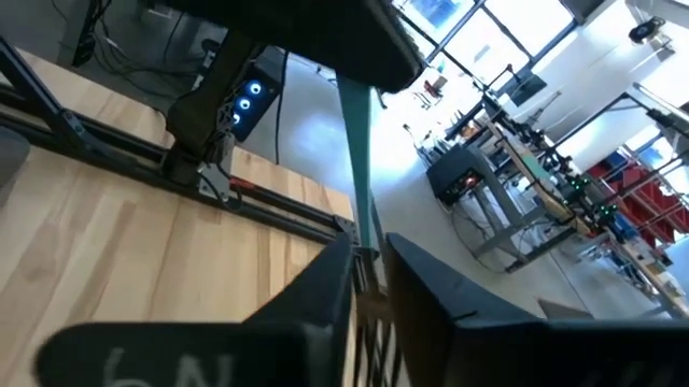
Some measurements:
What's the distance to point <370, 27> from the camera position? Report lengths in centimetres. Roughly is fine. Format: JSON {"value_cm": 10}
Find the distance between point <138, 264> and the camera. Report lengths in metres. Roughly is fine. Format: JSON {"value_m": 0.45}
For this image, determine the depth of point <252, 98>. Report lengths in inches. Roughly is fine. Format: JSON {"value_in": 77}
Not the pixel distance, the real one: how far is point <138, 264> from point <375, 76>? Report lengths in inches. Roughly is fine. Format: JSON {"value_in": 18}
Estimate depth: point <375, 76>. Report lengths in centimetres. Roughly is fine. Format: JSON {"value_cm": 11}
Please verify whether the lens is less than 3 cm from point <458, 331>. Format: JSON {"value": false}
